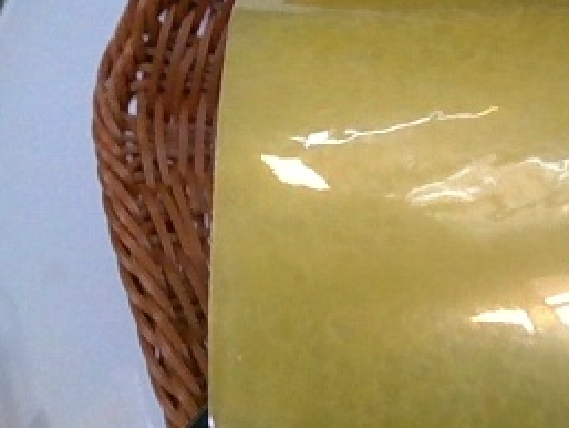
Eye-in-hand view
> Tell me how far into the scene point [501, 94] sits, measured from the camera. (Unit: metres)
roughly 0.079 metres
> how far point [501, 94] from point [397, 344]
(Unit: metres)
roughly 0.026 metres
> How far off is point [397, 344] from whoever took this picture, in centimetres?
roughly 7.0 centimetres
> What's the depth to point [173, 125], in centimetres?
roughly 25.3 centimetres
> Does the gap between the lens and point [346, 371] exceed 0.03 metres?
yep
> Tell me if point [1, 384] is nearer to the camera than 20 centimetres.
nope
